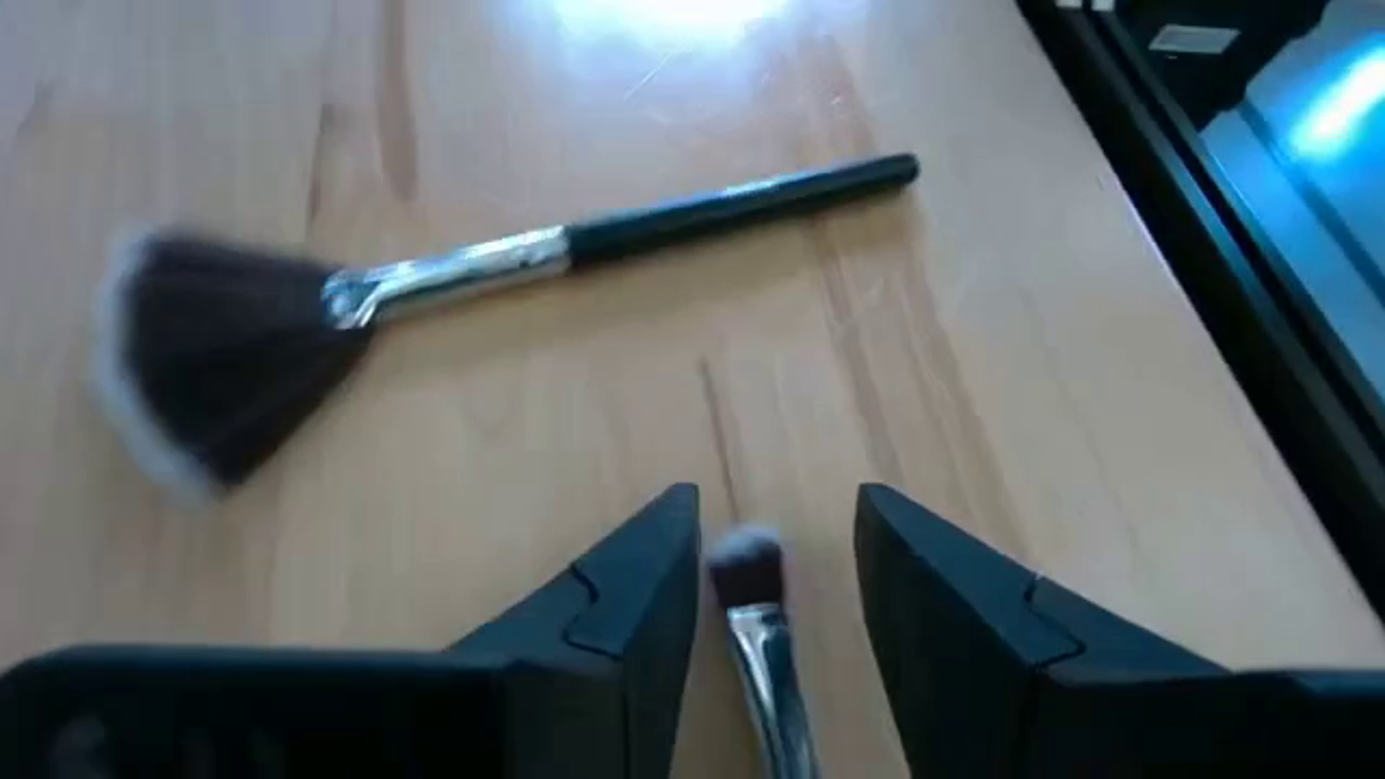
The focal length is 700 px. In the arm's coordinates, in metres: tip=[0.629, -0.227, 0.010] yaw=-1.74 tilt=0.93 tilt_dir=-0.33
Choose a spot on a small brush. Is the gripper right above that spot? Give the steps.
Small brush: at (754, 585)
Where the gripper would land: (763, 518)
Offset right in the image ≈ -0.002 m
Offset up in the image ≈ -0.012 m
Image right, in the arm's axes = (cos(yaw), sin(yaw)) = (cos(-1.74), sin(-1.74)) = (-0.168, -0.986)
Image up, in the arm's axes = (-sin(yaw), cos(yaw)) = (0.986, -0.168)
Move = offset right × image right + offset up × image up = -0.002 × (-0.168, -0.986) + (-0.012) × (0.986, -0.168) = (-0.011, 0.004) m
Target = tip + move = (0.629, -0.227) + (-0.011, 0.004) = (0.618, -0.223) m
Length of the move = √((-0.011)² + 0.004²) = 0.012 m
Lined up (within 0.02 m)? 0.012 < 0.02, so yes
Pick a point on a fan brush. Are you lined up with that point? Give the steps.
Fan brush: at (520, 256)
Where the gripper would land: (763, 518)
Offset right in the image ≈ -0.043 m
Offset up in the image ≈ 0.041 m
Image right, in the arm's axes = (cos(yaw), sin(yaw)) = (cos(-1.74), sin(-1.74)) = (-0.168, -0.986)
Image up, in the arm's axes = (-sin(yaw), cos(yaw)) = (0.986, -0.168)
Move = offset right × image right + offset up × image up = -0.043 × (-0.168, -0.986) + 0.041 × (0.986, -0.168) = (0.048, 0.036) m
Target = tip + move = (0.629, -0.227) + (0.048, 0.036) = (0.677, -0.191) m
Length of the move = √(0.048² + 0.036²) = 0.060 m
Lined up (within 0.02 m)? 0.060 ≥ 0.02, so no
